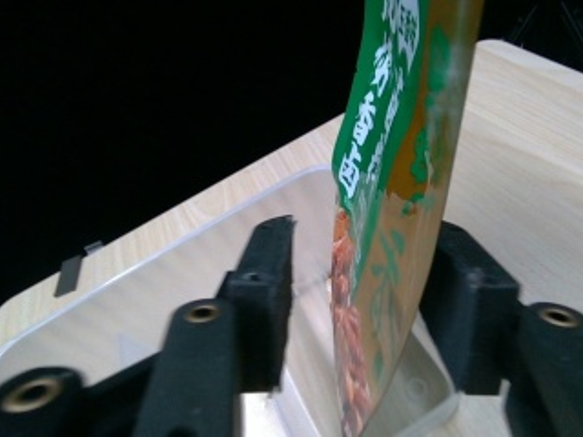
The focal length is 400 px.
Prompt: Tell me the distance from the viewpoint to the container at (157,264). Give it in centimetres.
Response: 24.4 cm.

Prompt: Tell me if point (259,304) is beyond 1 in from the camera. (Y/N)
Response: Y.

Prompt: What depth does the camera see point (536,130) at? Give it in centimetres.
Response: 32.4 cm.

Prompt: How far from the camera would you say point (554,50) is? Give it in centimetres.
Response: 117.7 cm.

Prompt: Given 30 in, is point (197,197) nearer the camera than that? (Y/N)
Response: Y.

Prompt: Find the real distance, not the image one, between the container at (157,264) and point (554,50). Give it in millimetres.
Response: 1412 mm.

